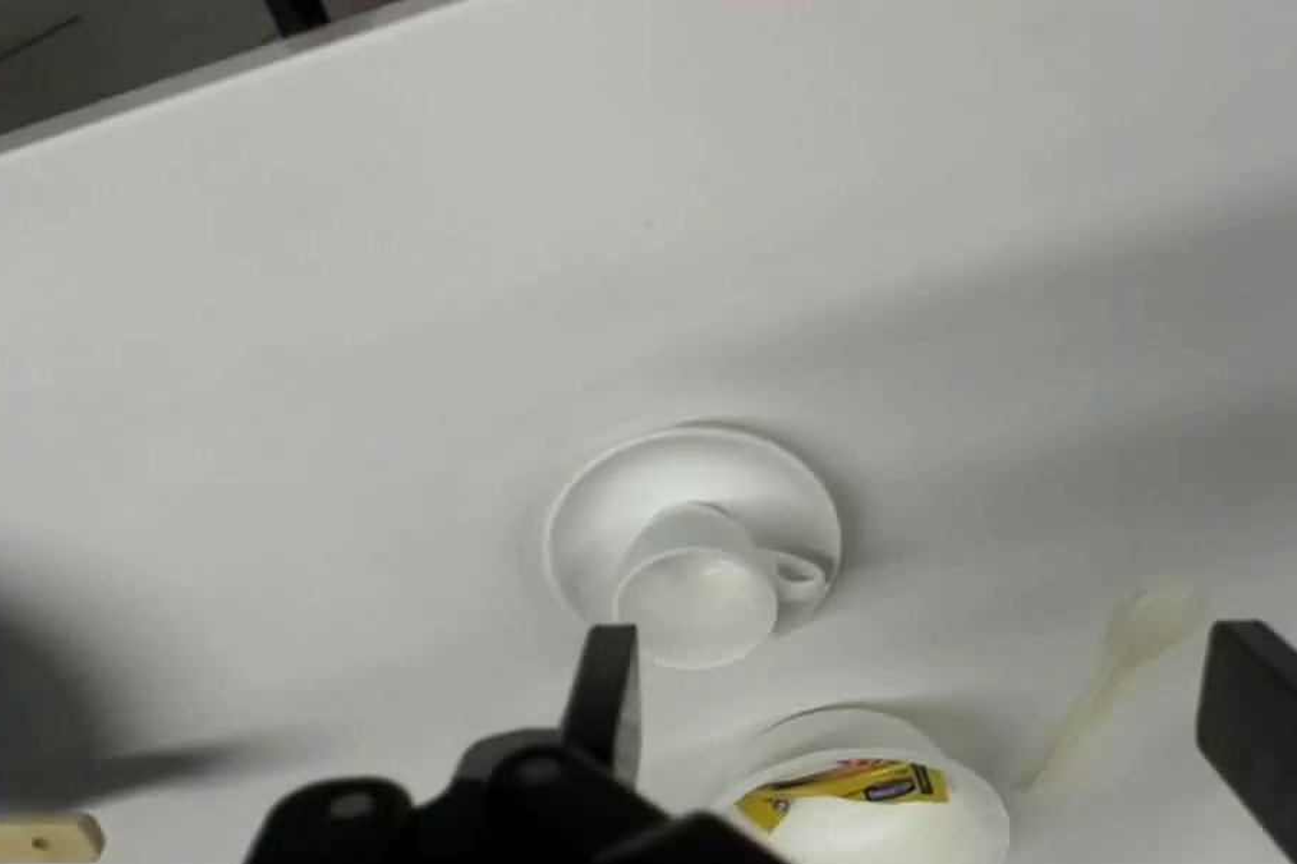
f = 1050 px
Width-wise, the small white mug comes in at sixty-seven millimetres.
